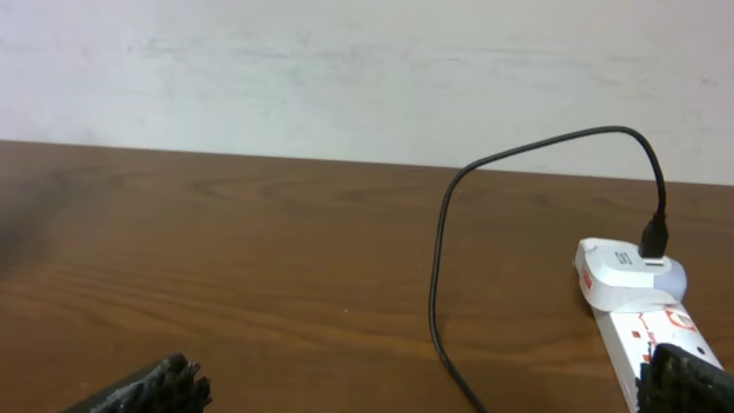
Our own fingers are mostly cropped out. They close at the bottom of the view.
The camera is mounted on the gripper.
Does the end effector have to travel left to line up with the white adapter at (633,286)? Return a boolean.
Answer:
False
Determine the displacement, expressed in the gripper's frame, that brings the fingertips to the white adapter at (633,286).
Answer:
16.2 centimeters to the right, 10.3 centimeters down, 21.0 centimeters forward
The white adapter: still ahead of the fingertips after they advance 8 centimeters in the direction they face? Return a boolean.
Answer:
True
